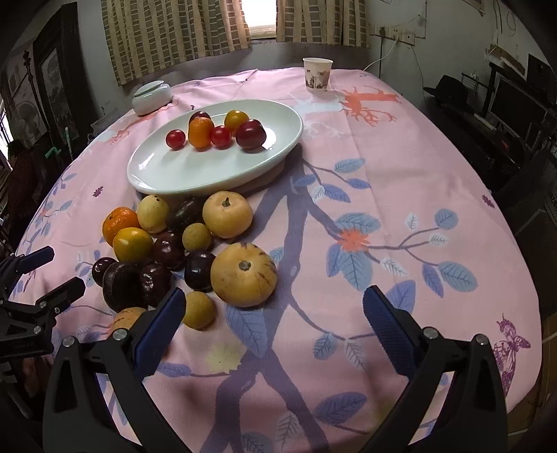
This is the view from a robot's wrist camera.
Is the big yellow fruit at 244,275 too wide to fit between gripper fingers that open to 2 cm? Return a boolean.
Answer:
True
To bring the paper cup to the small yellow fruit at 199,310, should the robot move it toward the left or the right side of the image?
Answer:
Left
Keeping the pale lidded jar where it is, which way must the big yellow fruit at 244,275 be moved to reach it, right or left?
Answer:
Left
In terms of the image's left and right, which way does the paper cup go to reach the white oval plate at 209,185?
Answer:
Left
Quick one: in the image, is the pale lidded jar down or up from the big yellow fruit at 244,275?
Answer:
Up
If you start at the white oval plate at 209,185 and move toward the big yellow fruit at 244,275 in the picture, do you go down or up?
Answer:
Down
Against the paper cup, is the white oval plate at 209,185 farther from or nearer to the camera? Reply farther or closer.
Answer:
Closer
How does the small yellow fruit at 199,310 compare with the paper cup in distance from the camera? Answer closer or farther.
Answer:
Closer
